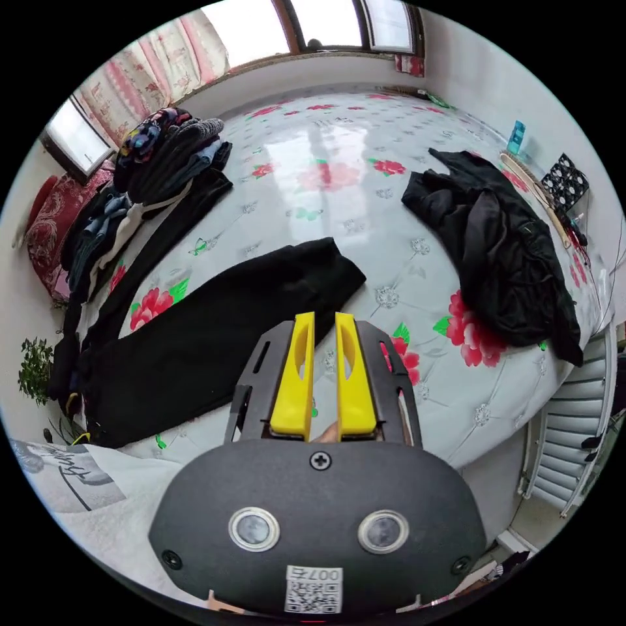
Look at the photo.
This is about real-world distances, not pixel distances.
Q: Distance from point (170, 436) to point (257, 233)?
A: Around 0.494 meters
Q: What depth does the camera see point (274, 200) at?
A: Around 0.398 meters
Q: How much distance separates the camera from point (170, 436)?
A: Around 0.279 meters
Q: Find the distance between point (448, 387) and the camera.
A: Around 0.239 meters
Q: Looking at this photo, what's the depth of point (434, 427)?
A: Around 0.226 meters
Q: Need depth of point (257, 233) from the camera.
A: Around 0.374 meters
